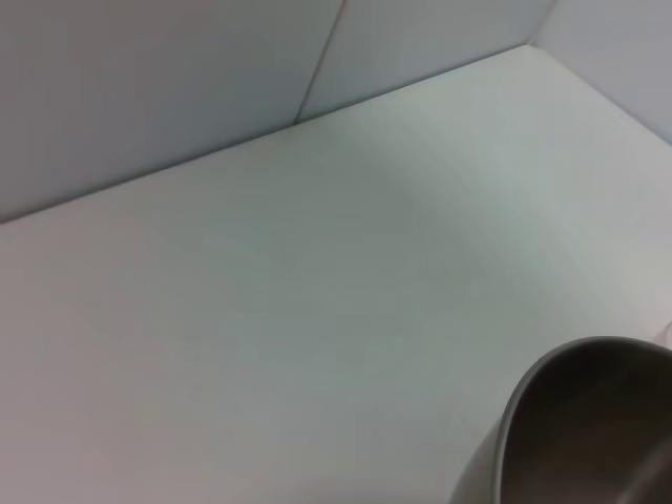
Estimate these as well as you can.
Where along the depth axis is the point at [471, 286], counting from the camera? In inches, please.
It's 16.7 inches away.
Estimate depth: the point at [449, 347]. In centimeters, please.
The camera is 38.2 centimeters from the point at [449, 347].
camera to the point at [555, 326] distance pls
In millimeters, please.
I'd estimate 429 millimeters.
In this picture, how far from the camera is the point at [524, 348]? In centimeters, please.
About 40.4 centimeters from the camera.
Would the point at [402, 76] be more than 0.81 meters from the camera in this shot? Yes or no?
No
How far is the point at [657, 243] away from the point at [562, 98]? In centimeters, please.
My estimate is 19.6 centimeters.
